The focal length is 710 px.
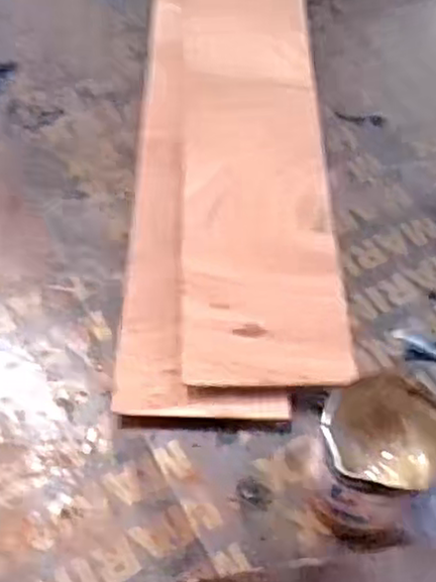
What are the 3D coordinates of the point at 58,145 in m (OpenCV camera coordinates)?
(-0.162, -0.147, 0.729)

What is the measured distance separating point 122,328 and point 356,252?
0.771 ft

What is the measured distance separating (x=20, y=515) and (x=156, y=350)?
16.3 centimetres

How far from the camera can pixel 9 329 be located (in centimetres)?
61.2

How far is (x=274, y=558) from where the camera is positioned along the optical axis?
0.524 metres

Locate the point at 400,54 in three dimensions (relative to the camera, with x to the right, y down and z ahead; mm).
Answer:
(214, -278, 835)

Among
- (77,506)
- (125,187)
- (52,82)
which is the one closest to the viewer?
(77,506)

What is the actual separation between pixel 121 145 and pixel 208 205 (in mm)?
123

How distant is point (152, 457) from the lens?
21.76 inches

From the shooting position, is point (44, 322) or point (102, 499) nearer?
point (102, 499)

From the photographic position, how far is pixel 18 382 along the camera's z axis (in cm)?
58.7

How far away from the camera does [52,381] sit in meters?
0.585

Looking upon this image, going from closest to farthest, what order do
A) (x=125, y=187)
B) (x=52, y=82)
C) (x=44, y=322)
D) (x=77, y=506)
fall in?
(x=77, y=506) < (x=44, y=322) < (x=125, y=187) < (x=52, y=82)

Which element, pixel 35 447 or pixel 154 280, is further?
pixel 154 280

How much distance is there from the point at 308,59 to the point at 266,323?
34.3 cm

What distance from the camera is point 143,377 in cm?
57.5

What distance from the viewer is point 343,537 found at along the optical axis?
0.531m

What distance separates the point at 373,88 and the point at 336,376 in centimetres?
39.5

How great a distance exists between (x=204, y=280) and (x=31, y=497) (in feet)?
0.743

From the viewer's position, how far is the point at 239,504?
0.534 m

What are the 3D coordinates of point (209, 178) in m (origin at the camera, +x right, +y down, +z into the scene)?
(-0.008, -0.108, 0.684)

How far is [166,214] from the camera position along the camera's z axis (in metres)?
0.662

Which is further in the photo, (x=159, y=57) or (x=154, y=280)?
(x=159, y=57)
